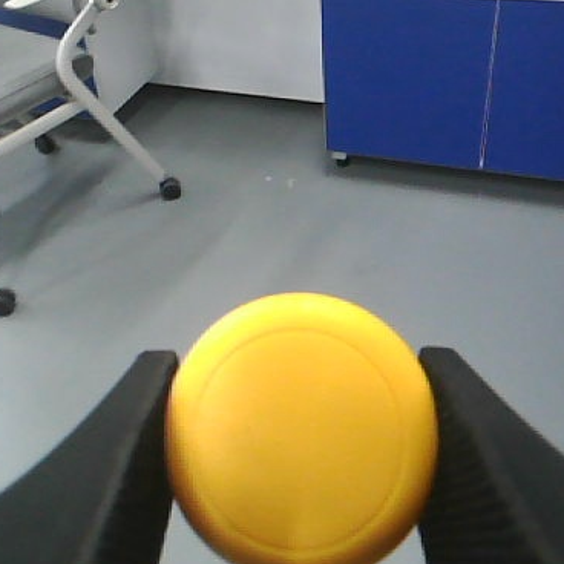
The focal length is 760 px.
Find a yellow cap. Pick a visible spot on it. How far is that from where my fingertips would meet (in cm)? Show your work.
Where the fingertips would meet: at (296, 406), depth ≈ 12.0 cm
Yellow cap: at (302, 440), depth ≈ 9.9 cm
Ahead = object depth - fingertip depth = 9.9 - 12.0 = -2.1 cm
Right of the fingertips ≈ 0.1 cm
Down from the fingertips ≈ -0.1 cm
Total distance = √(ahead² + right² + down²) = √((-2.1)² + 0.1² + (-0.1)²) = 2.1 cm
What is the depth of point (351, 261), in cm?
170.9
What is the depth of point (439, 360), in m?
0.11
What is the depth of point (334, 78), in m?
1.83
